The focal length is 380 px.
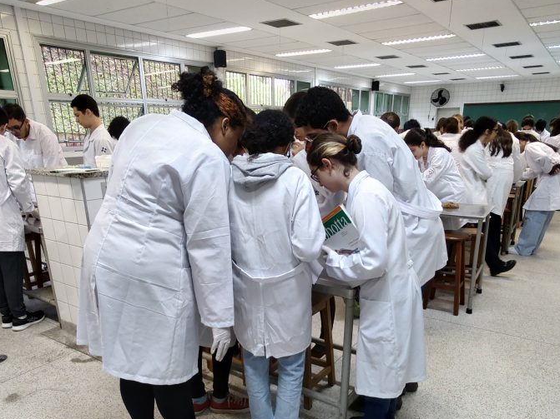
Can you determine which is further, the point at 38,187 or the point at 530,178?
the point at 530,178

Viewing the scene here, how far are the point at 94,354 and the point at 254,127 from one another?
3.13 feet

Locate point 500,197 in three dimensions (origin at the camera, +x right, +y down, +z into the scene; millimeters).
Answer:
(2061, -107, 3496)

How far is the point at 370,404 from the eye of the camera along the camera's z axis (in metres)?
1.46

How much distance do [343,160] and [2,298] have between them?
262 cm

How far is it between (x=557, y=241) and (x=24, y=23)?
7238 millimetres

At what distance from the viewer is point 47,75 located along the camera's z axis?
18.1 ft

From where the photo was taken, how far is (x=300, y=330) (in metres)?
1.36

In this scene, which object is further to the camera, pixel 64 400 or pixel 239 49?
pixel 239 49

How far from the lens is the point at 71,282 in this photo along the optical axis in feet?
7.84

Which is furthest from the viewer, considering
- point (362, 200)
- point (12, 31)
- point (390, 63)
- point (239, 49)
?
point (390, 63)

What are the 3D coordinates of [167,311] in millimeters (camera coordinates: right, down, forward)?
(-361, 329, 1220)

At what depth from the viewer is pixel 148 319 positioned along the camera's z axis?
4.03ft

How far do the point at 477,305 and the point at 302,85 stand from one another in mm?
8960

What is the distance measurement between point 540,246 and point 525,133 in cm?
153

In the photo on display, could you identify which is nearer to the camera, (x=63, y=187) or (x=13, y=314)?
(x=63, y=187)

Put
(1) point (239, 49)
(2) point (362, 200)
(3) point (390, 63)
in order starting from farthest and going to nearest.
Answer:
(3) point (390, 63) → (1) point (239, 49) → (2) point (362, 200)

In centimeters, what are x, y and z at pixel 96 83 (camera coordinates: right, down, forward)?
(-290, -199, 612)

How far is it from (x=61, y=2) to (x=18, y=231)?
3811 mm

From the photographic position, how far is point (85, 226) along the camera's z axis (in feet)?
7.05

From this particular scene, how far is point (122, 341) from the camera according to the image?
1.25 m

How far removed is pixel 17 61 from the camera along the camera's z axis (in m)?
5.11

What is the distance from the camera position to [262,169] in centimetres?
122
